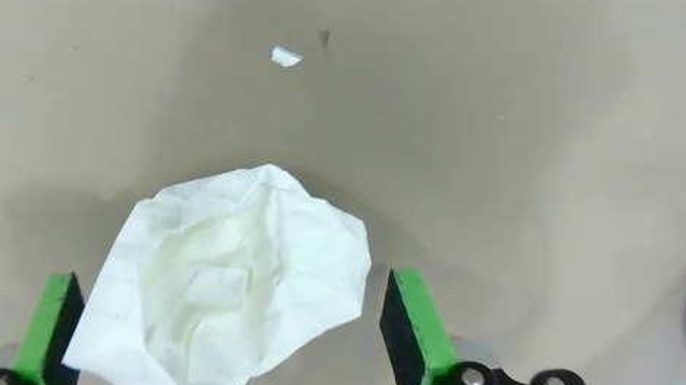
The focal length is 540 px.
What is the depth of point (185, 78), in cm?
12.8
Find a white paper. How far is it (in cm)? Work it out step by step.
Position in the image: (229, 269)
Edge pixels: (135, 206), (276, 363)
Apparent size = sqrt((276 - 135)**2 + (363 - 206)**2) = 211 px
Actual size ~ 4.8 cm
Depth = focal length * actual size / apparent size = 540 * 4.8 / 211 = 12.3 cm
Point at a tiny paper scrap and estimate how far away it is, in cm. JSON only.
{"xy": [282, 56], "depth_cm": 12.4}
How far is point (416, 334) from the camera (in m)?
0.110
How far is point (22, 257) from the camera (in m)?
0.157
